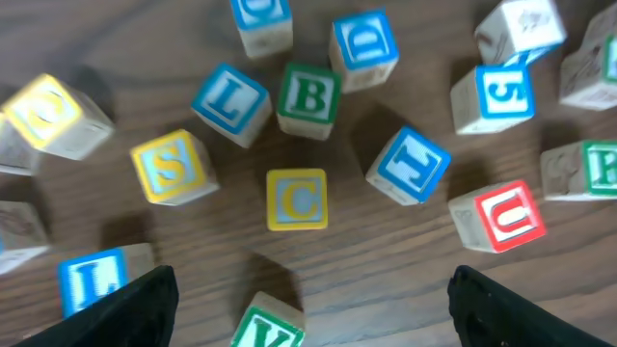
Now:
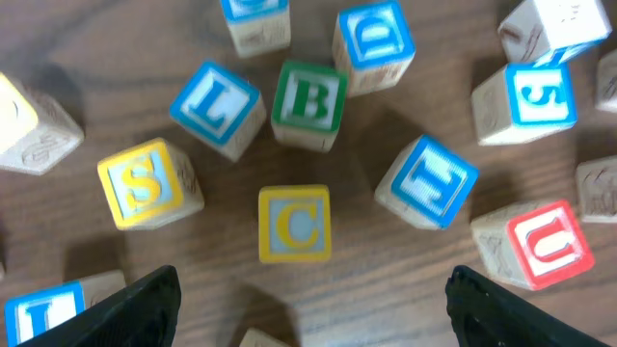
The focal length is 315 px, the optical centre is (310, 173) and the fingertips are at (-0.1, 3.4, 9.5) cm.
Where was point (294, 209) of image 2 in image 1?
[296, 187]
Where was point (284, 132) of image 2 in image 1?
[288, 123]
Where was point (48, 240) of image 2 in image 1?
[87, 217]
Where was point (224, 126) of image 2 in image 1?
[237, 118]
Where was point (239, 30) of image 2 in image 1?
[248, 37]
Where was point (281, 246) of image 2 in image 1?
[285, 217]
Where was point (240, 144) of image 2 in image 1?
[251, 133]
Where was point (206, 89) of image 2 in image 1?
[222, 87]
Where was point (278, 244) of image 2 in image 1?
[283, 215]
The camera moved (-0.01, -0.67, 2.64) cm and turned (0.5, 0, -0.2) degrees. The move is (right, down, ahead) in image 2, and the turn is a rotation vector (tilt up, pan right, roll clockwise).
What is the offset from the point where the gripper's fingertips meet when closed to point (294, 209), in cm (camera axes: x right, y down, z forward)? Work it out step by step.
Same point in image 1: (296, 187)
Lens distortion: small
Without the rotation = (296, 187) rotated by (-0.5, 0, 0.2) degrees = (296, 190)
Disparity in y = 190 - 209 = -19 px
Pixels from centre = 190 - 173 = 17 px
Depth = (focal length · move down - pixels from centre · move ahead) / disparity = (315 · (-0.67) - 17 · 2.64) / (-19) = (-211.05 - 44.88) / (-19) = -255.93 / (-19) = 13.5 cm
Right of the camera = (x - centre x) · depth / focal length = (294 - 310) · 13.5 / 315 = -0.7 cm
Down from the camera = (y - centre y) · depth / focal length = (209 - 173) · 13.5 / 315 = 1.5 cm
From the fingertips = (right, down, depth) - fingertips = (-0.7, 1.5, 13.5) - (-0.1, 3.4, 9.5) = (-0.6, -1.9, 4.0) cm
Between the fingers? no
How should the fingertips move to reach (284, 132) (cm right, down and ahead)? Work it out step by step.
Same point in image 1: (288, 123)
Lens distortion: small
Without the rotation = (288, 123) rotated by (-0.5, 0, 0.2) degrees = (288, 126)
Disparity in y = 126 - 132 = -6 px, too small to triangulate
Depth by eye ≈ 14.6 cm
Right of the camera = (x - centre x) · depth / focal length = (284 - 310) · 14.6 / 315 = -1.2 cm
Down from the camera = (y - centre y) · depth / focal length = (132 - 173) · 14.6 / 315 = -1.9 cm
From the fingertips = (right, down, depth) - fingertips = (-1.2, -1.9, 14.6) - (-0.1, 3.4, 9.5) = (-1.1, -5.3, 5.1) cm
Between the fingers? no
